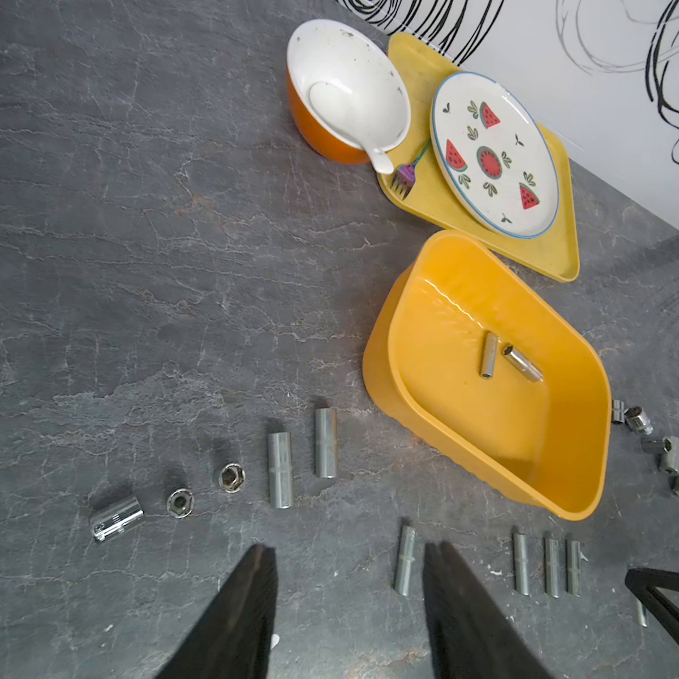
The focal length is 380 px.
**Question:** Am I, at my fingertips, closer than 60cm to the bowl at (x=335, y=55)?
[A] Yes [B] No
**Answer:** [A] Yes

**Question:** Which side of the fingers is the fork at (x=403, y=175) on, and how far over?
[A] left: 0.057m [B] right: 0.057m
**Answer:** [B] right: 0.057m

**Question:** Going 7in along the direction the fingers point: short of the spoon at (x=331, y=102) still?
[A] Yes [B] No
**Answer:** [A] Yes

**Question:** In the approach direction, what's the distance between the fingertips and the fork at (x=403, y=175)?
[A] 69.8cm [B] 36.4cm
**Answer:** [B] 36.4cm

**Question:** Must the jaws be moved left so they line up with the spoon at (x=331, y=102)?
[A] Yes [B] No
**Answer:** [A] Yes

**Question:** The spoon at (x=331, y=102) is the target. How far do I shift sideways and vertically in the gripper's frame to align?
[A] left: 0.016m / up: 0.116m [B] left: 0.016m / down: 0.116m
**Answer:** [A] left: 0.016m / up: 0.116m

